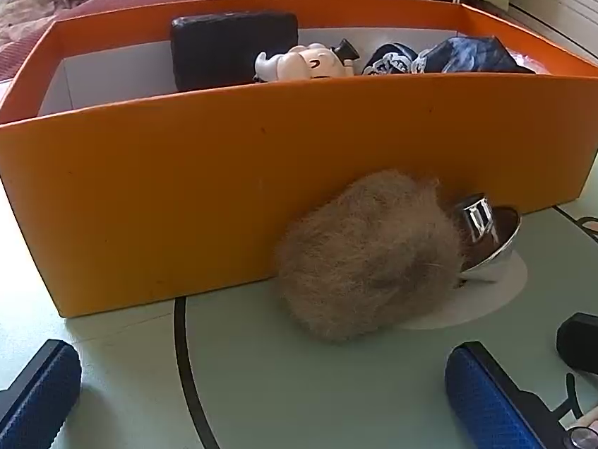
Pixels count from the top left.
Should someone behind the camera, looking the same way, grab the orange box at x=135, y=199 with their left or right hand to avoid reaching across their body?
Left
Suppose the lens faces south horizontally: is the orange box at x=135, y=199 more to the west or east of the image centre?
East
